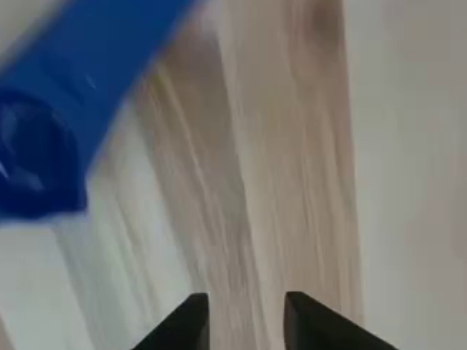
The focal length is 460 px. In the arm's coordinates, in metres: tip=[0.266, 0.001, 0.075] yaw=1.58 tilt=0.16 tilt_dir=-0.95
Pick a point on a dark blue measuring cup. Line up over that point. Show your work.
Dark blue measuring cup: at (49, 107)
Spot straight below the gripper: (257, 182)
Error right in the picture ≈ -0.074 m
Error up in the picture ≈ 0.035 m
Picture right, in the arm's axes = (cos(yaw), sin(yaw)) = (cos(1.58), sin(1.58)) = (-0.009, 1.000)
Picture up, in the arm's axes = (-sin(yaw), cos(yaw)) = (-1.000, -0.009)
Move = error right × picture right + error up × picture up = -0.074 × (-0.009, 1.000) + 0.035 × (-1.000, -0.009) = (-0.034, -0.074) m
Goal = tip + move = (0.266, 0.001) + (-0.034, -0.074) = (0.232, -0.073) m
Length of the move = √((-0.034)² + (-0.074)²) = 0.081 m
Lined up before moving (within 0.02 m)? 0.081 ≥ 0.02, so no
